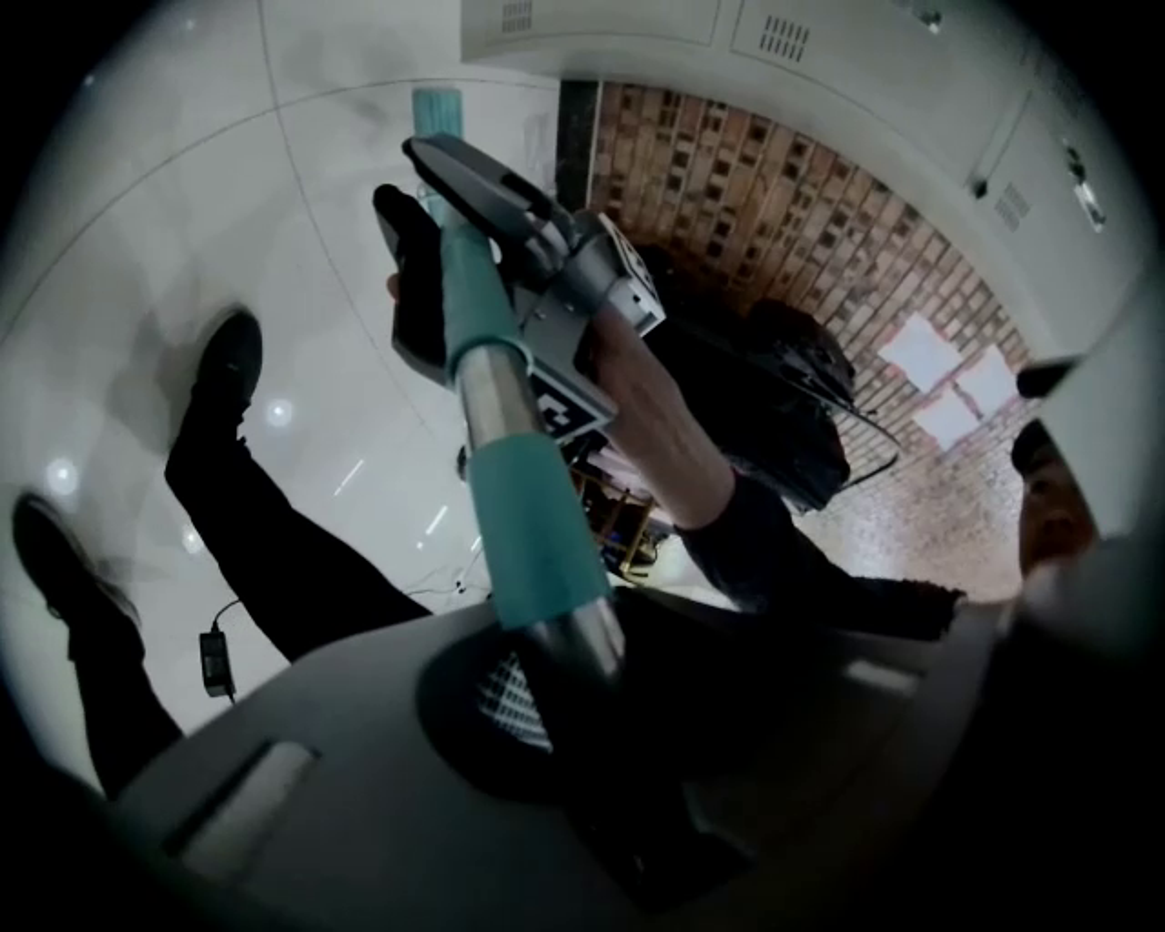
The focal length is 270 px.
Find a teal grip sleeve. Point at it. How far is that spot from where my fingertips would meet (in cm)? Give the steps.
Where the fingertips would meet: at (602, 592), depth ≈ 11.0 cm
Teal grip sleeve: at (543, 565), depth ≈ 8.2 cm
Forward = object depth - fingertip depth = 8.2 - 11.0 = -2.8 cm
Right of the fingertips ≈ -2.0 cm
Down from the fingertips ≈ -2.3 cm
Straight-line distance = √(forward² + right² + down²) = √((-2.8)² + (-2.0)² + (-2.3)²) = 4.1 cm
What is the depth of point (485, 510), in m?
0.090
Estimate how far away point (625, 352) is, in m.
0.169
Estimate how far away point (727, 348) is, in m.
0.564
